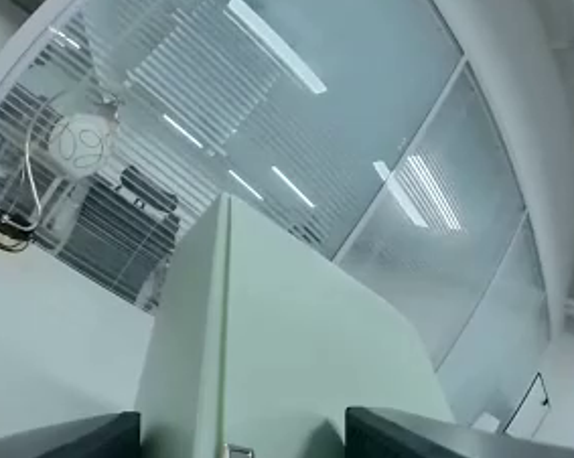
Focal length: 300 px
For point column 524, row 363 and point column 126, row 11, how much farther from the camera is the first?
Around 1603 millimeters.

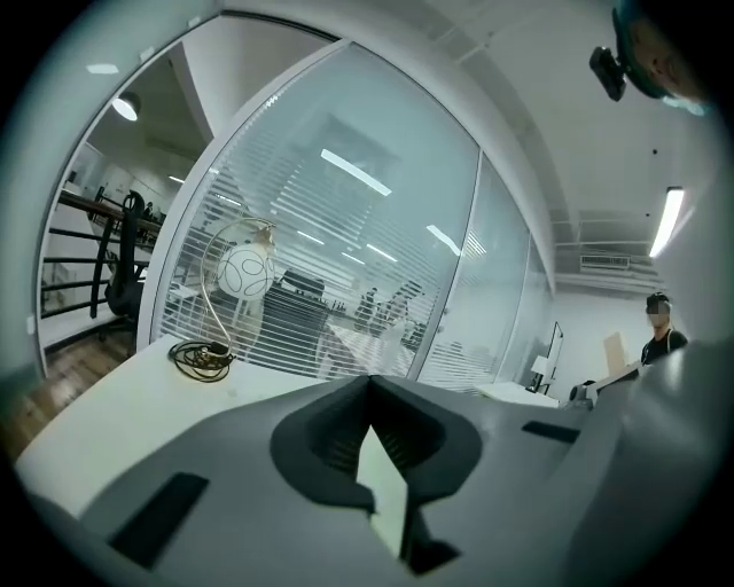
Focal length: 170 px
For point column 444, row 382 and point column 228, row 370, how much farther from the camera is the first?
Around 508 millimeters.

